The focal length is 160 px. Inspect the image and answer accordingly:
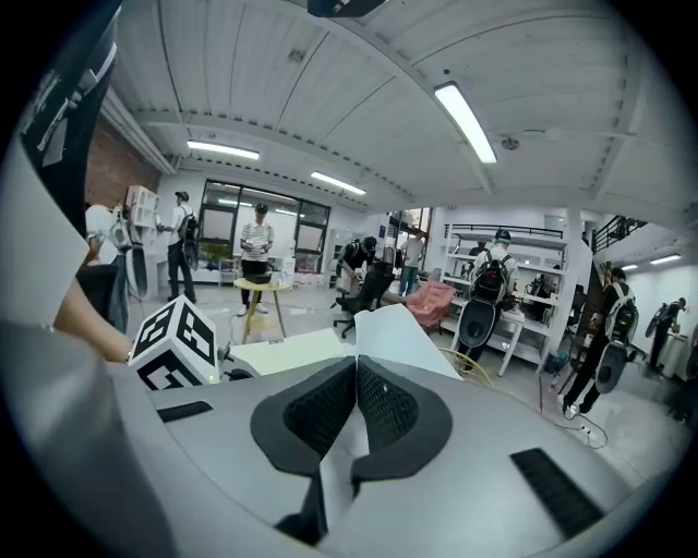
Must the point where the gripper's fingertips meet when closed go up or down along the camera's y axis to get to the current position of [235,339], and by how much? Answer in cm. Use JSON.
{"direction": "down", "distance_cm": 69.4}

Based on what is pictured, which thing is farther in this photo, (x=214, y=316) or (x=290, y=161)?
(x=290, y=161)

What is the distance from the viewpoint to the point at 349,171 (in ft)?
8.806

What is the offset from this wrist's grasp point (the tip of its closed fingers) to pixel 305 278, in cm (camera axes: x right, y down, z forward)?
(-142.0, -3.3, 418.2)

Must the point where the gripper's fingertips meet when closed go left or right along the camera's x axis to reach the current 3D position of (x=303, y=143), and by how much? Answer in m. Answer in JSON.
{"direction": "left", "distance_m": 0.861}

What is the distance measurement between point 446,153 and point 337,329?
309.2 cm

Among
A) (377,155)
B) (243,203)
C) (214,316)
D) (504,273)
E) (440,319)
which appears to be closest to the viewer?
(504,273)

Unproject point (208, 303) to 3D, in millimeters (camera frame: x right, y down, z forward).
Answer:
(-2667, 460, 2300)

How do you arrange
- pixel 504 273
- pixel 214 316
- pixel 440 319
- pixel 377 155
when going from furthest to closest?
pixel 440 319 → pixel 377 155 → pixel 214 316 → pixel 504 273

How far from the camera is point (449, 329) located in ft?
8.448

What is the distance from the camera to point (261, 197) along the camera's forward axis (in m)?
3.590

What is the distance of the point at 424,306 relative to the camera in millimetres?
2754

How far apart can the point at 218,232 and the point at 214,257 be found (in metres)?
0.624

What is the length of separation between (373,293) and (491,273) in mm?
1308

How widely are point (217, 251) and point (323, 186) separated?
10.360 ft

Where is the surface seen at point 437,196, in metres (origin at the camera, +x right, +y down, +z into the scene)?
(1.788, -1.843, 3.301)

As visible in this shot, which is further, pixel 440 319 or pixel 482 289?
pixel 440 319

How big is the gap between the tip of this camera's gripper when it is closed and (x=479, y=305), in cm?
177.7

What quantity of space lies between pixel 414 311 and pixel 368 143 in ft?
8.877

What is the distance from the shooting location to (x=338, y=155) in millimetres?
2455

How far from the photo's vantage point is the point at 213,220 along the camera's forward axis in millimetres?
3091

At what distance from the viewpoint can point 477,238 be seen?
249.9 centimetres

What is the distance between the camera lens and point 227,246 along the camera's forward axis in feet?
11.056

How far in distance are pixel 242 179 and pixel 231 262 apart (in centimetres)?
205.5

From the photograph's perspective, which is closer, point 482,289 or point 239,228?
point 482,289

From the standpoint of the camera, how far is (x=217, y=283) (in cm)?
319.2

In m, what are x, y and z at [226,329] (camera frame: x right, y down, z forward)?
(-1.751, 0.688, 1.768)
